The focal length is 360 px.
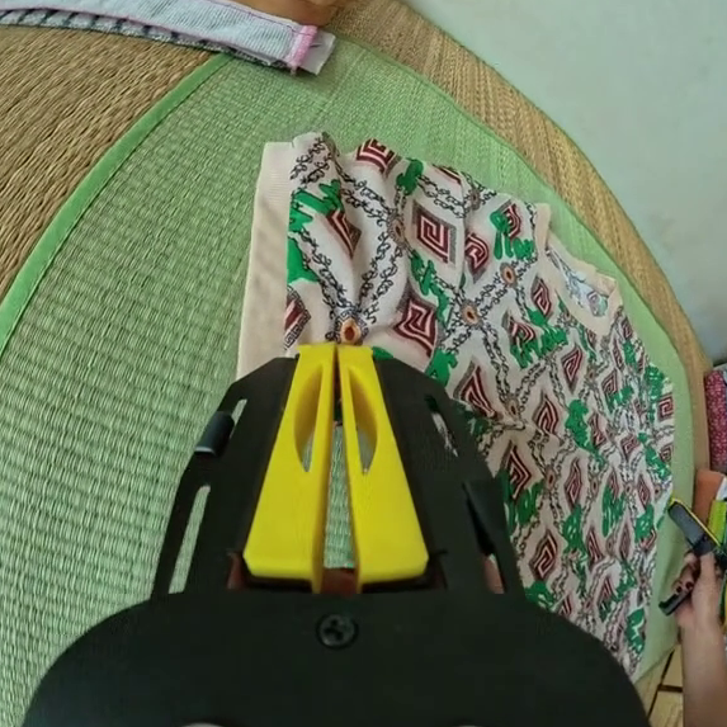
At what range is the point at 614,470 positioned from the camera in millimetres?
368

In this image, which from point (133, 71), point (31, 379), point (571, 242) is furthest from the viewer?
point (571, 242)

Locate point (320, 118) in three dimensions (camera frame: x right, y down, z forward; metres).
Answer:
(-0.034, -0.210, 0.263)

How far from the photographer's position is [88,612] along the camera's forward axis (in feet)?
0.395

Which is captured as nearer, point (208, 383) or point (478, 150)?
point (208, 383)

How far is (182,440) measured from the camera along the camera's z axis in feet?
0.550

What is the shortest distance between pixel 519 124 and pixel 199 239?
0.577 meters

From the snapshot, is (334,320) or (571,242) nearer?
(334,320)

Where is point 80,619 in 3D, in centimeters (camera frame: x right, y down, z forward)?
(-14.2, 13.3, 11.6)

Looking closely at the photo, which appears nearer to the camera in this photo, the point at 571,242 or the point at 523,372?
the point at 523,372

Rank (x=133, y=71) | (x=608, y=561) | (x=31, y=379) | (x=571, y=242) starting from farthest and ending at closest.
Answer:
(x=571, y=242), (x=608, y=561), (x=133, y=71), (x=31, y=379)

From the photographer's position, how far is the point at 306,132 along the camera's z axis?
251 millimetres

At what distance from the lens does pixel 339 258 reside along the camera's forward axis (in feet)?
0.729

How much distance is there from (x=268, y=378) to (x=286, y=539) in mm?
50

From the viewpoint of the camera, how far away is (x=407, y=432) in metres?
0.089

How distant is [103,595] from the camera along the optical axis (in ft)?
0.425

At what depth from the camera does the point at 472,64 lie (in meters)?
0.493

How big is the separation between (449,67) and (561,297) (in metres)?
0.395

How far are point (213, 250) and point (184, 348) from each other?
6.4cm

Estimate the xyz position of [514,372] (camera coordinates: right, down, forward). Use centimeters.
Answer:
(13.0, 0.7, 29.4)

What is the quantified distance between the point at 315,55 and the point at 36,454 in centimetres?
39.7

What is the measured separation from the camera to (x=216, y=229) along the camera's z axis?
0.659 ft

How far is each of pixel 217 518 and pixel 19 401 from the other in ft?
0.529
